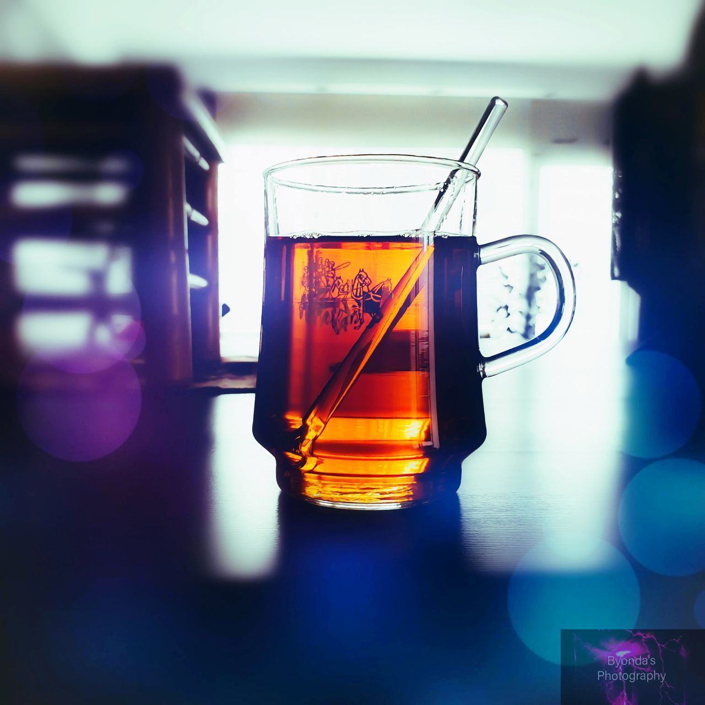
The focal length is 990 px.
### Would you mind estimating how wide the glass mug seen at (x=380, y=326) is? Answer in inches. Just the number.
3.6

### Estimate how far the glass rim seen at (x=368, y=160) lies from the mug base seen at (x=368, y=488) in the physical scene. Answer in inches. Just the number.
4.0

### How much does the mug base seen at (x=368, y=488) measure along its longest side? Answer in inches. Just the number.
2.2

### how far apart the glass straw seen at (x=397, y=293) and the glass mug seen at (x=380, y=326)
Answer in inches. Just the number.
0.5

